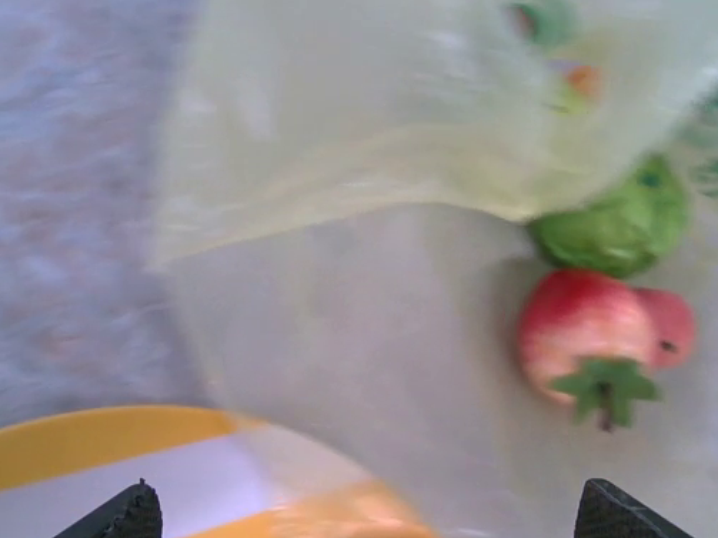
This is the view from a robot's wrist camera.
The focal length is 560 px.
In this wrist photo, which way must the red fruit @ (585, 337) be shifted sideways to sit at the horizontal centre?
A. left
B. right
A
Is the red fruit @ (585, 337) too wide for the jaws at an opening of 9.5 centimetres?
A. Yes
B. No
B
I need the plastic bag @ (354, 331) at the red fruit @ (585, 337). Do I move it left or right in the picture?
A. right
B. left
A
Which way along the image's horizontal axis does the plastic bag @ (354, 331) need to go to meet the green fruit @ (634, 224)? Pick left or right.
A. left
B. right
B
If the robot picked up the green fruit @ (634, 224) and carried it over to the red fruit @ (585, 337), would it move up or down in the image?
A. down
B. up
A
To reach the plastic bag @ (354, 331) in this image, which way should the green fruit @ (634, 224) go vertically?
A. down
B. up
A
